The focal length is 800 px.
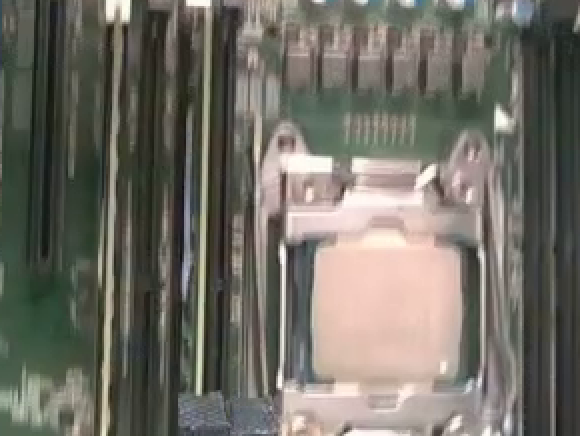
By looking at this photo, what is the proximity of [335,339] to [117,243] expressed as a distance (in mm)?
66

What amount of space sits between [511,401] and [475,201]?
0.193 feet

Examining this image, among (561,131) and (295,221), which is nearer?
(295,221)

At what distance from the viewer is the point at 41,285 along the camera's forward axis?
217 mm

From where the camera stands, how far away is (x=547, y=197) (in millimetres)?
247

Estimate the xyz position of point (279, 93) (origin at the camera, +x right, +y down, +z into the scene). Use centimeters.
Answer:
(-0.3, -3.6, 23.0)

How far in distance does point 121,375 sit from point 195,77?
0.09 m

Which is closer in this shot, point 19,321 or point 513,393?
point 19,321

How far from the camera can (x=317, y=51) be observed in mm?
231

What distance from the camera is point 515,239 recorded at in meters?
0.25

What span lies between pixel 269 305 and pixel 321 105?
59mm

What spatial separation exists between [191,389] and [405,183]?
8.4 centimetres

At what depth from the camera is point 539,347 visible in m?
0.25

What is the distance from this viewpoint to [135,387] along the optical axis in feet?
0.73

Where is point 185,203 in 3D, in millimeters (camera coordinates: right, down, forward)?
(-30, -4, 223)

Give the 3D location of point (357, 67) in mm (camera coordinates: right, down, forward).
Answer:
(19, -44, 231)

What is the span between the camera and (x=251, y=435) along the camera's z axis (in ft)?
0.47

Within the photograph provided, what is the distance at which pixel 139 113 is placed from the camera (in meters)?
0.22

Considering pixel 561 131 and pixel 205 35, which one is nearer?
pixel 205 35

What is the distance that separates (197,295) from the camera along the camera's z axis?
0.738 ft

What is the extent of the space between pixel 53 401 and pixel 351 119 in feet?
0.38
